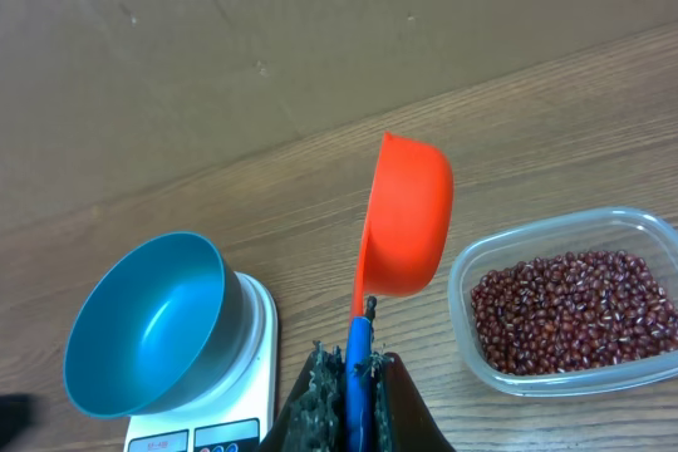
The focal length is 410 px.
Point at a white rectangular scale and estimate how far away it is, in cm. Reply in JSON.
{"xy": [222, 422], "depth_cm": 36.1}
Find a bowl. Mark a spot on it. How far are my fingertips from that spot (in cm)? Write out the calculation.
Where the fingertips would meet: at (367, 374), depth ≈ 9.5 cm
Bowl: at (610, 227), depth ≈ 29.9 cm
Ahead = object depth - fingertip depth = 29.9 - 9.5 = 20.4 cm
Right of the fingertips ≈ 17.9 cm
Down from the fingertips ≈ -3.2 cm
Straight-line distance = sqrt(ahead^2 + right^2 + down^2) = sqrt(20.4^2 + 17.9^2 + (-3.2)^2) = 27.3 cm
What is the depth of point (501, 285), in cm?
32.2
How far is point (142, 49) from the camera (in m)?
0.475
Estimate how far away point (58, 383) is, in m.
0.484
